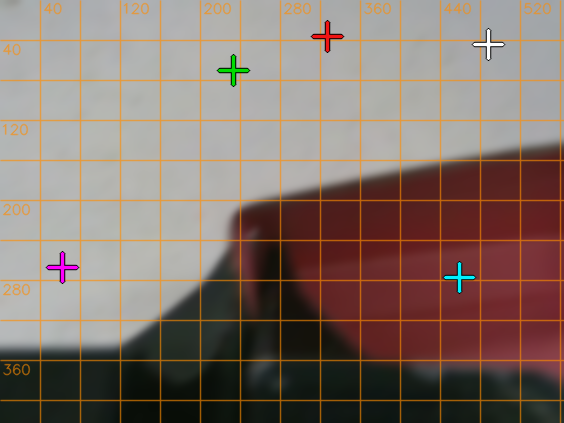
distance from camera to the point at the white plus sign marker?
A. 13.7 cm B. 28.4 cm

B. 28.4 cm

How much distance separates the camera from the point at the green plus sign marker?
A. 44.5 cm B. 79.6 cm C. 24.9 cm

C. 24.9 cm

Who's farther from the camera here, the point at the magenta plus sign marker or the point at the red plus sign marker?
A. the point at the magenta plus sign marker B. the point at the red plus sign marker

B. the point at the red plus sign marker

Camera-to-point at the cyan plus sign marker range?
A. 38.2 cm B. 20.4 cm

B. 20.4 cm

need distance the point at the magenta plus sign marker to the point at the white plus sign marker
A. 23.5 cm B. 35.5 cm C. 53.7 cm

A. 23.5 cm

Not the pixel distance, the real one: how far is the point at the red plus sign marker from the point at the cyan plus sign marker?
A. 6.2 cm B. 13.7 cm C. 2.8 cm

B. 13.7 cm

